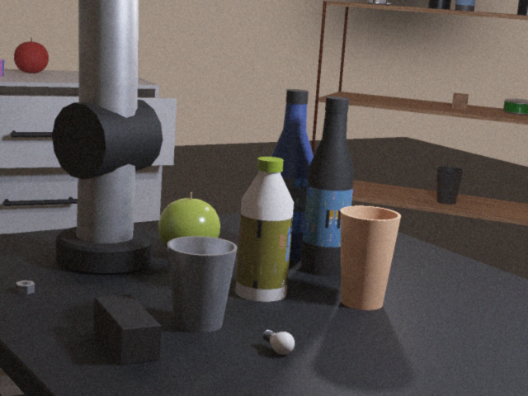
**Question:** Need to know how much deeper the spot at pixel <315, 160> is than the bulb located at <280, 341>. Give it in cm. Digits only.
**Answer:** 26.9

**Question:** Is the nut located at <25, 287> further away from the camera than the spot at pixel <414, 166>? Write 1 for yes and 0 for no.
**Answer:** 0

**Question:** the depth at the cup located at <366, 254> (cm)? Digits only.
**Answer:** 108.4

**Question:** I want to know how far the spot at pixel <315, 160> is from the bottle located at <265, 235>. Give it in cm. Digits only.
**Answer:** 16.3

**Question:** Looking at this photo, what's the depth of the bottle located at <265, 235> (cm)? Digits only.
**Answer:** 109.3

**Question:** How far into the scene is the spot at pixel <346, 275>, counting from the camera (cm)? Digits only.
**Answer:** 110.6

**Question:** If I'm looking through this camera, how far away is the spot at pixel <371, 212> (cm)? Digits only.
**Answer:** 113.8

**Question:** In this picture, how far from the camera is the spot at pixel <305, 214> (cm)? Digits only.
**Answer:** 123.2

